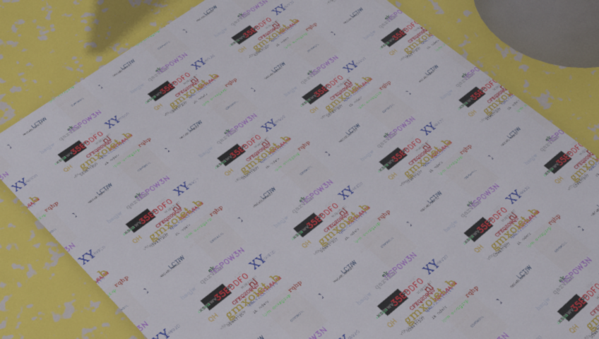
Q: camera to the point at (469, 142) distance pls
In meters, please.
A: The camera is 0.523 metres from the point at (469, 142).
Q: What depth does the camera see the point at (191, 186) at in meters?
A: The point at (191, 186) sits about 0.513 metres away.
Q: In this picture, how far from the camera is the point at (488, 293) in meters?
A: The depth is 0.476 metres.
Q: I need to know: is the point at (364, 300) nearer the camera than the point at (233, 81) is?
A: yes
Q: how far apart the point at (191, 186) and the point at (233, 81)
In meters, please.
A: 0.065 metres
